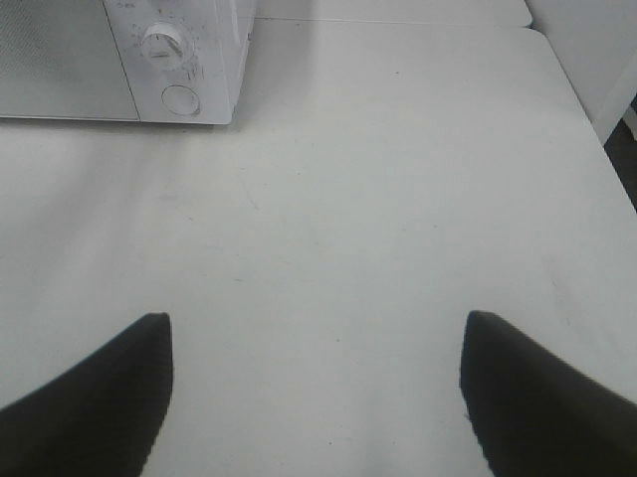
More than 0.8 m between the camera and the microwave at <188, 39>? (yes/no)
No.
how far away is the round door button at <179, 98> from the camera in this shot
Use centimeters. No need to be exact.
49
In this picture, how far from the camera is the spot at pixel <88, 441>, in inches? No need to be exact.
3
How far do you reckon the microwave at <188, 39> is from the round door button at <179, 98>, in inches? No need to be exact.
3
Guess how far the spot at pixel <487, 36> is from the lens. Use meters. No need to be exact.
0.68
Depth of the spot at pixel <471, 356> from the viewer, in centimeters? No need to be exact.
12
